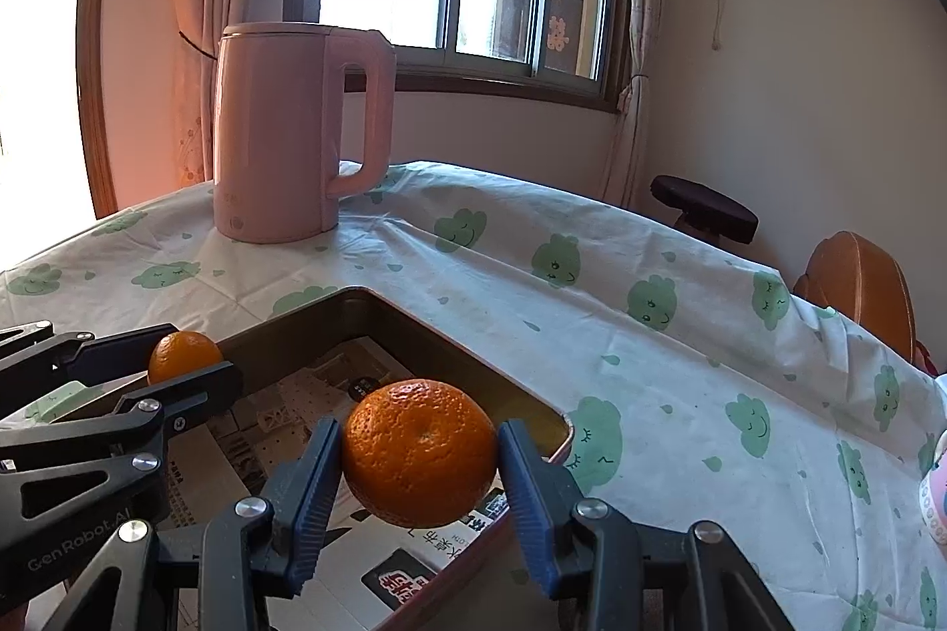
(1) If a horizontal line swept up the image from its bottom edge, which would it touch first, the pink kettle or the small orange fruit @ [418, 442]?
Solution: The small orange fruit.
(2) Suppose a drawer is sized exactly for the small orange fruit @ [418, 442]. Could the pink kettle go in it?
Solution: No.
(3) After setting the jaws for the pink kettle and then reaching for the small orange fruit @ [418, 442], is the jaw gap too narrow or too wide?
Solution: Too wide.
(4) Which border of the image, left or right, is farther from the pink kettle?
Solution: Right.
